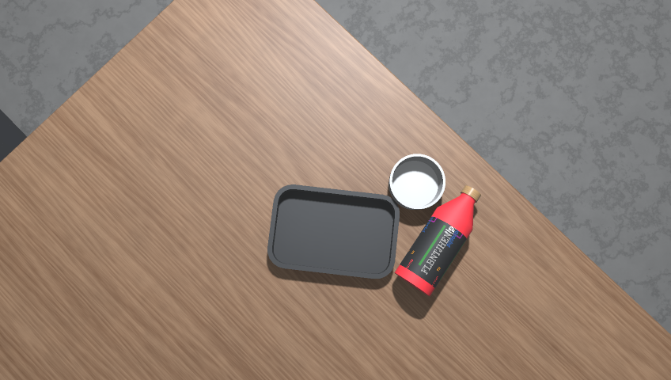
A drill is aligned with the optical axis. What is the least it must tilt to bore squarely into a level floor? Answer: 7°
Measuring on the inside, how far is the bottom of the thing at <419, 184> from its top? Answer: 0.03 m
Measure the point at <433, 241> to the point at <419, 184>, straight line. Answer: 0.11 m
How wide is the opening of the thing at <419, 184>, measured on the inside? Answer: 0.08 m
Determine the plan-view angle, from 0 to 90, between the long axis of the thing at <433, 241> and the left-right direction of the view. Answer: 56°
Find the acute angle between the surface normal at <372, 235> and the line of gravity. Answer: 0°
